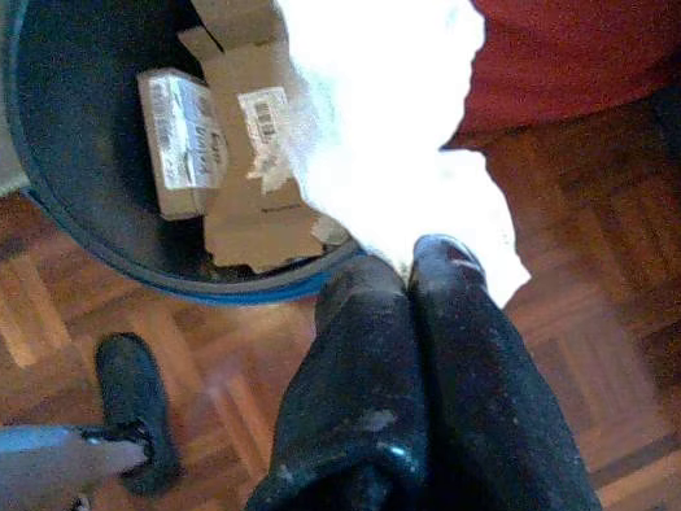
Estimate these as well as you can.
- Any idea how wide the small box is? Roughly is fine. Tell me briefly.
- The small box is roughly 64 millimetres across.
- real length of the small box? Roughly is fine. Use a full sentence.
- A ruler laid along the small box would read about 128 millimetres.
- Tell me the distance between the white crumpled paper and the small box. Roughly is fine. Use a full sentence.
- The vector from the white crumpled paper to the small box has a length of 416 millimetres.
